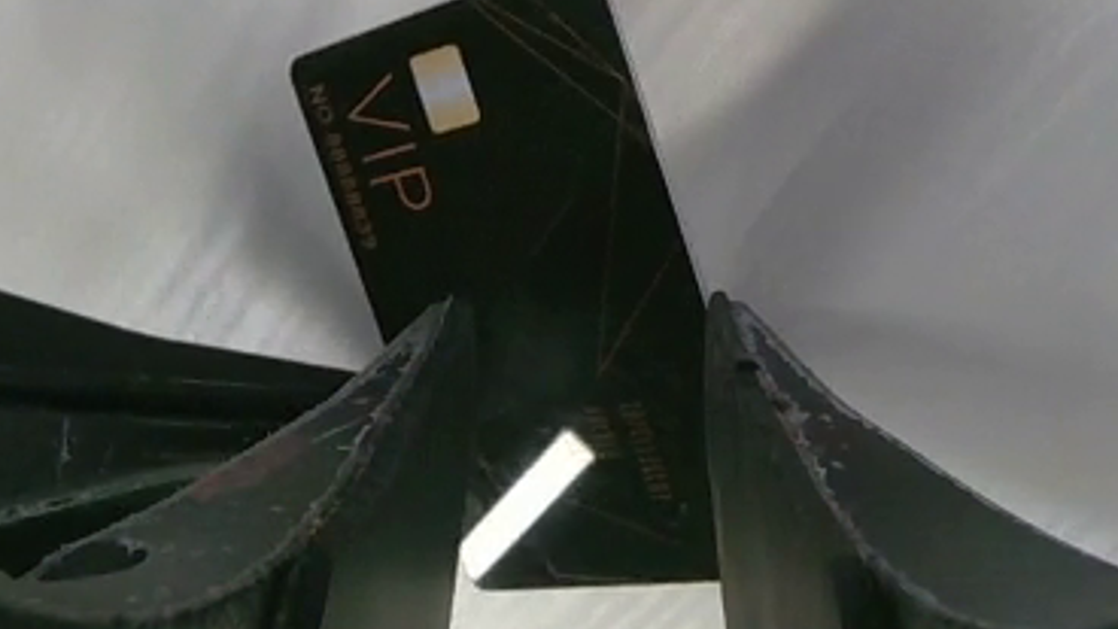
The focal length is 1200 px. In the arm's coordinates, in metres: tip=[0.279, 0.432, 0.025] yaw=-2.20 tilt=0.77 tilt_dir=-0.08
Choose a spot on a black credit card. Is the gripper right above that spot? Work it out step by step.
Black credit card: pixel (481, 135)
Going straight down, the gripper lands at: (617, 310)
Gap right in the picture ~ -0.020 m
Gap up in the picture ~ 0.021 m
Picture right, in the arm's axes = (cos(yaw), sin(yaw)) = (cos(-2.20), sin(-2.20)) = (-0.589, -0.808)
Picture up, in the arm's axes = (-sin(yaw), cos(yaw)) = (0.808, -0.589)
Move = gap right * picture right + gap up * picture up = -0.020 * (-0.589, -0.808) + 0.021 * (0.808, -0.589) = (0.029, 0.004) m
New position = tip + move = (0.279, 0.432) + (0.029, 0.004) = (0.308, 0.436) m
Length of the move = sqrt(0.029**2 + 0.004**2) = 0.029 m
Lined up (within 0.02 m)? 0.029 >= 0.02, so no
